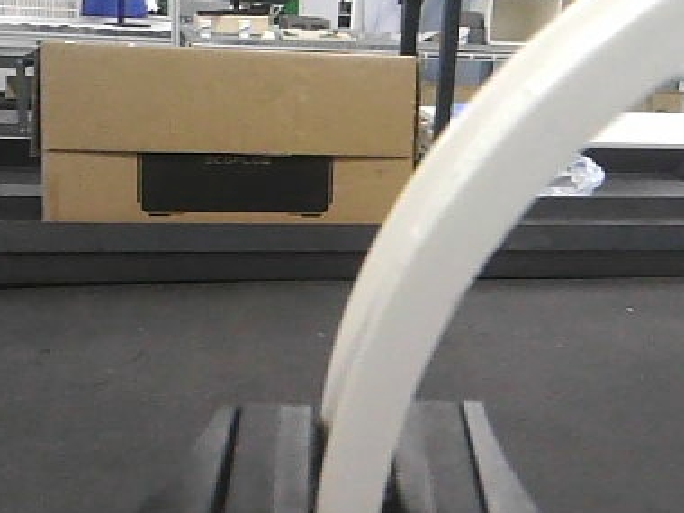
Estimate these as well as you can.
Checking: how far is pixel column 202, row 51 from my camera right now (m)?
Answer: around 1.025 metres
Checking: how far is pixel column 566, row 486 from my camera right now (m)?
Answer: around 0.726 metres
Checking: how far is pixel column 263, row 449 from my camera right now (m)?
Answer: around 0.094 metres
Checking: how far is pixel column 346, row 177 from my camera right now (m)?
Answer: around 1.104 metres
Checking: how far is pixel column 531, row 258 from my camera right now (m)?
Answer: around 1.155 metres
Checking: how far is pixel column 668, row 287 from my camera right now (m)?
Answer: around 1.165 metres
